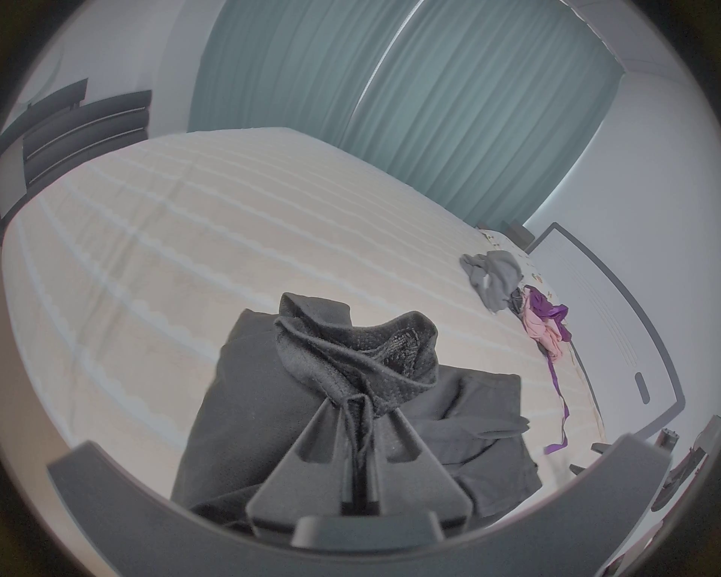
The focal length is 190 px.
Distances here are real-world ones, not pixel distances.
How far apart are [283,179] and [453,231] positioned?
731mm

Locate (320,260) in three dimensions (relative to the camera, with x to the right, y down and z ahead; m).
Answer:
(-0.059, -0.043, 0.289)

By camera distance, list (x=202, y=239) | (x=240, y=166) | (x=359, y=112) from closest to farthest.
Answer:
(x=202, y=239) → (x=240, y=166) → (x=359, y=112)

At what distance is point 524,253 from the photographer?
3.838 ft

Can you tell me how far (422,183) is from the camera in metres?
1.38

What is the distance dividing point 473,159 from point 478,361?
1561mm

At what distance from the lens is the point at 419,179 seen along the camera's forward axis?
1.37 meters

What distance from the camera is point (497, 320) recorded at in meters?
0.44

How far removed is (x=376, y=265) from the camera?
1.139 feet

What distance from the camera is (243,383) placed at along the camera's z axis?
12.6cm

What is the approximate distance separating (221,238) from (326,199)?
0.916 ft

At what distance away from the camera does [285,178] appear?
432 mm

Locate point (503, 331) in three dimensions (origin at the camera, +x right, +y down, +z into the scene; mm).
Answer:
(363, 107, 418)

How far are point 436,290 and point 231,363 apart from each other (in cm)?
36.5

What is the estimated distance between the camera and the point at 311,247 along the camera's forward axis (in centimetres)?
30.1

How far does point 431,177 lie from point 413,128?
396 millimetres

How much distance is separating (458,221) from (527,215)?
979mm

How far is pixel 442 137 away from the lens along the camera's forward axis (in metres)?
1.13

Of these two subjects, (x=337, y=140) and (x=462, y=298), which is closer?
(x=462, y=298)

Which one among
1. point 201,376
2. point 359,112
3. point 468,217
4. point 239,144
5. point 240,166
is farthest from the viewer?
point 468,217

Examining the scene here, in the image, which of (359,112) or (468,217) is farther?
(468,217)

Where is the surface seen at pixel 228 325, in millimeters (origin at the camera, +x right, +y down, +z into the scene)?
(-129, 36, 169)

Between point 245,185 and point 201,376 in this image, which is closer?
point 201,376
